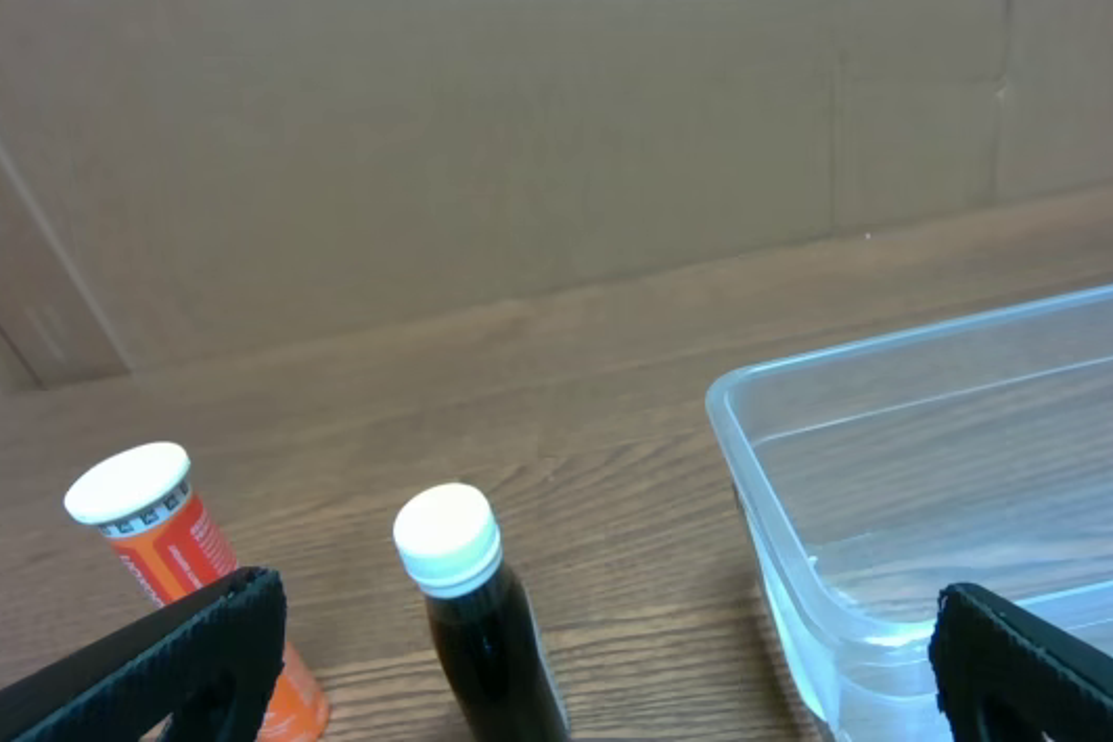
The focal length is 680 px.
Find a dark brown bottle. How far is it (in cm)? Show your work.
Position in the image: (448, 540)
Edges: (434, 639), (530, 602)
Size in the image = sqrt((530 - 434)^2 + (639 - 602)^2) = 103 px
Physical size: about 3.1 cm
Distance = focal length * physical size / size in the image = 680 * 3.1 / 103 = 20.5 cm
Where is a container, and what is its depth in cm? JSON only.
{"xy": [1019, 450], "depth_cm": 29.9}
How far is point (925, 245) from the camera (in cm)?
56.6
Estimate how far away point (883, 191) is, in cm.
60.2
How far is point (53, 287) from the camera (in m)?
0.59
